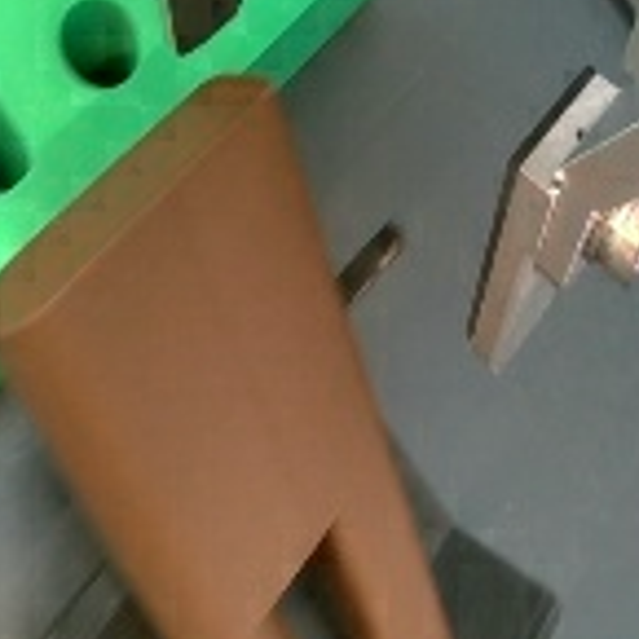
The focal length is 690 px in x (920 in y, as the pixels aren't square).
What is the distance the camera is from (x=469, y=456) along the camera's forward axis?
26.0 centimetres

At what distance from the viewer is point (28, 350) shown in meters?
0.111

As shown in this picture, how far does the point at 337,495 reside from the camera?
16.2 cm

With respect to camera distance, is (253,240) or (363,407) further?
(363,407)

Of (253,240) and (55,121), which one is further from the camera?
(55,121)

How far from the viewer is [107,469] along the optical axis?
0.124m

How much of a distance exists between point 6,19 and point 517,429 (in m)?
0.206

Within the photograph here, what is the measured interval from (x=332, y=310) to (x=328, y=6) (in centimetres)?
11.8

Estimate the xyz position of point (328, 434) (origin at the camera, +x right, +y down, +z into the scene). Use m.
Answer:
(0.002, 0.019, 0.156)

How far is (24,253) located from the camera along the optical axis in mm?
124

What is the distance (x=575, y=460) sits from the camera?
0.276m

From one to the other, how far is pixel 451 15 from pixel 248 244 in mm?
203

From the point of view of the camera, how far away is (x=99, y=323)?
0.115m

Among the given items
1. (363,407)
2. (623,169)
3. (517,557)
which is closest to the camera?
(623,169)

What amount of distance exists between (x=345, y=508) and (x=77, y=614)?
0.062m

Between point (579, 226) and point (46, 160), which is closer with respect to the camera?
point (579, 226)

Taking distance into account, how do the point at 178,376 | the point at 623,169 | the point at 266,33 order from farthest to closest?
1. the point at 266,33
2. the point at 178,376
3. the point at 623,169

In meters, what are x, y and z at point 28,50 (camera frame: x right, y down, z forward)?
(-0.079, -0.055, 0.181)

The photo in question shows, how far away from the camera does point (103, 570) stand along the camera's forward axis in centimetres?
15.4

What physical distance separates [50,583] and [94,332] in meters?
0.114

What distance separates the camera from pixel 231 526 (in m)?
0.142

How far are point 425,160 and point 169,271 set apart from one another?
0.582ft

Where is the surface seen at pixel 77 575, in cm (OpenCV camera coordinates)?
(-7.3, 5.8, 20.7)
